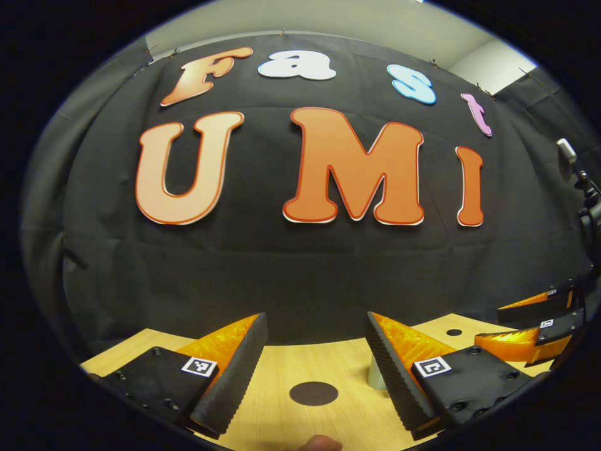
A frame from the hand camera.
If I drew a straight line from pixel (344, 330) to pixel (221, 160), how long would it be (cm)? ~58.1 centimetres
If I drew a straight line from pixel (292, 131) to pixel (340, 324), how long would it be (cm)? ~56.4 centimetres
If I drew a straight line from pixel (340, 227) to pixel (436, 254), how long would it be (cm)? ~32.4 centimetres
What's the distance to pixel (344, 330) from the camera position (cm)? Approximately 47.0 centimetres.
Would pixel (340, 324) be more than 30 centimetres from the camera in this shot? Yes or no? Yes
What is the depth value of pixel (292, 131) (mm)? I'd estimate 426 millimetres.
